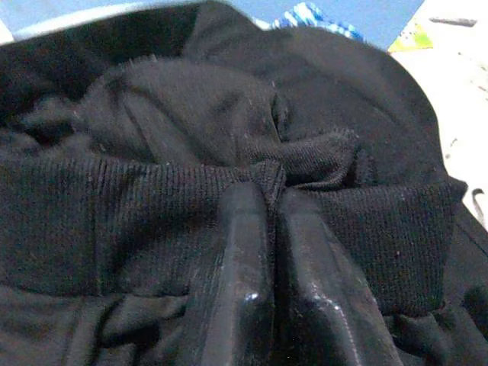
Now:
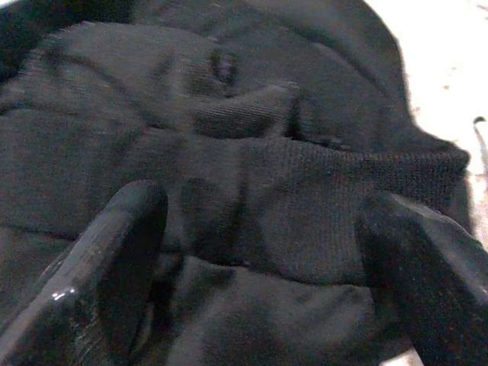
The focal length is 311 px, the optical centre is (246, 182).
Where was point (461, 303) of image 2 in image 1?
on the gripper
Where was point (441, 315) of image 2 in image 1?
on the gripper
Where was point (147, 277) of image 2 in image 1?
on the gripper
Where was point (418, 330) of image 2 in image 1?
on the gripper
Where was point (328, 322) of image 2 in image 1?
out of view
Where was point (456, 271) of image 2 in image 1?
on the gripper
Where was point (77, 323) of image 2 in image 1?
on the gripper
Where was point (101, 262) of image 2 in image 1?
on the gripper
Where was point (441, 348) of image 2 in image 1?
on the gripper
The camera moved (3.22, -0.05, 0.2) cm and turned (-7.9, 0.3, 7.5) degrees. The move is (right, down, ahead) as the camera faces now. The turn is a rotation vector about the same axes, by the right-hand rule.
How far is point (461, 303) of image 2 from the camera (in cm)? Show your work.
In image 1: it moves with the camera, so can't triangulate
Estimated depth ≈ 6.0 cm
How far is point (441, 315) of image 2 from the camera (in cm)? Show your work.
In image 1: it moves with the camera, so can't triangulate
Estimated depth ≈ 6.4 cm
